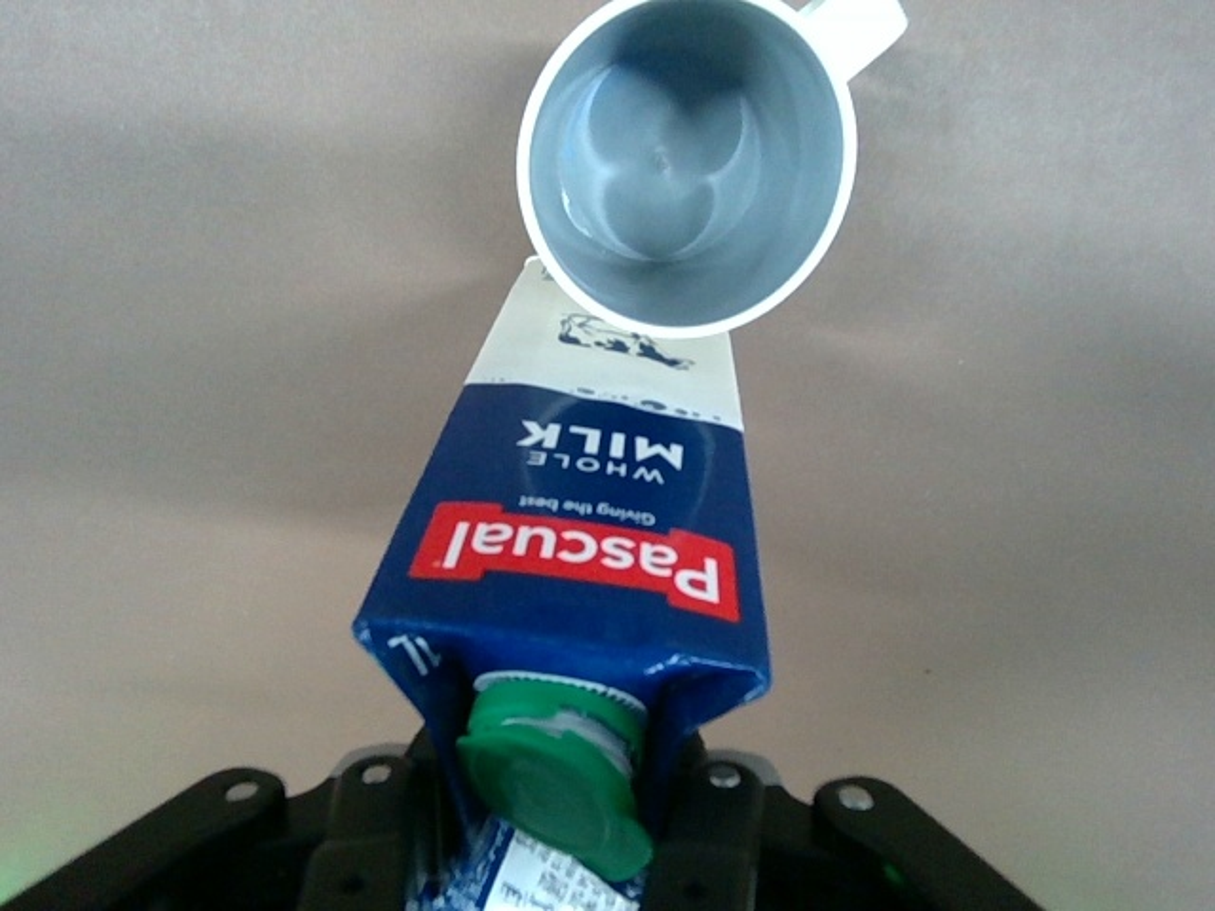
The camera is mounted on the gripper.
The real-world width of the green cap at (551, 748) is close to 1 inch.
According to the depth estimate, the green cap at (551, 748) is 4 inches from the camera.
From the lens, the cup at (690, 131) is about 10 inches away.
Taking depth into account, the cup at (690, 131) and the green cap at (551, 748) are 8 inches apart.
